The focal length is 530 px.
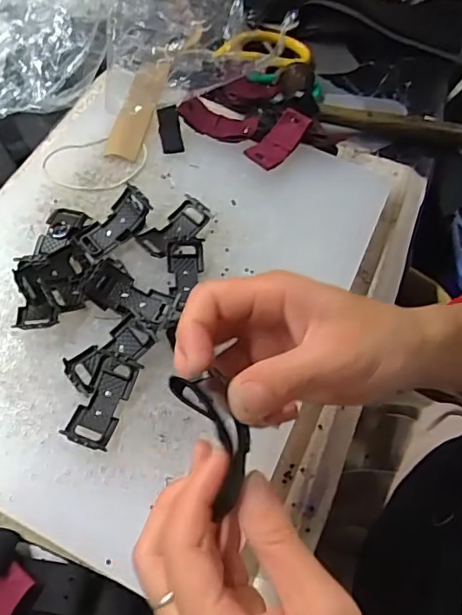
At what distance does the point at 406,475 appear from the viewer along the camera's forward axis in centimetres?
41.9

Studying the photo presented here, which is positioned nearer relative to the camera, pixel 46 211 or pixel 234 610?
pixel 234 610

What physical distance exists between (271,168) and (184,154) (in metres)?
0.07

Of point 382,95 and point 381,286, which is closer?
point 381,286

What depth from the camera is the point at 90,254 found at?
35.9 centimetres

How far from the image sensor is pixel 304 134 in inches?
17.38

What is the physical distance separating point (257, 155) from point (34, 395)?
0.25m

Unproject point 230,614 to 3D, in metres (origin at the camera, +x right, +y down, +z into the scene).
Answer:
(-0.001, 0.107, 0.181)

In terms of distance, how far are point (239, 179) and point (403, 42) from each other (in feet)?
1.06

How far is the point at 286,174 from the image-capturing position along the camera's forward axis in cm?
43.7

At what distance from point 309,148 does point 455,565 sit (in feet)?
1.05

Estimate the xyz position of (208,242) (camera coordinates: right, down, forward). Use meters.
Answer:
(-0.018, -0.047, 0.387)

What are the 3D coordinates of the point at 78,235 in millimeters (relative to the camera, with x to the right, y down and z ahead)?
(-108, -50, 362)

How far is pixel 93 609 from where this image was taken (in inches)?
10.70

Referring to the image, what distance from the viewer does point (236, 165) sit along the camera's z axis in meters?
0.43

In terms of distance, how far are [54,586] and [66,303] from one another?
16.5 cm

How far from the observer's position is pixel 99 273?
1.110ft

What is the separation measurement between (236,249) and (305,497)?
0.18m

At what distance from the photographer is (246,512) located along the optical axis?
206 millimetres

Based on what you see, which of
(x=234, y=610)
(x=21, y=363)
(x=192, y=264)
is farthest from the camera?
(x=192, y=264)

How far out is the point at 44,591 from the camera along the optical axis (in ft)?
0.90

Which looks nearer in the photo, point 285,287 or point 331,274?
point 285,287

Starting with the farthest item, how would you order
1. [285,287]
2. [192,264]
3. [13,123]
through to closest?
[13,123] → [192,264] → [285,287]
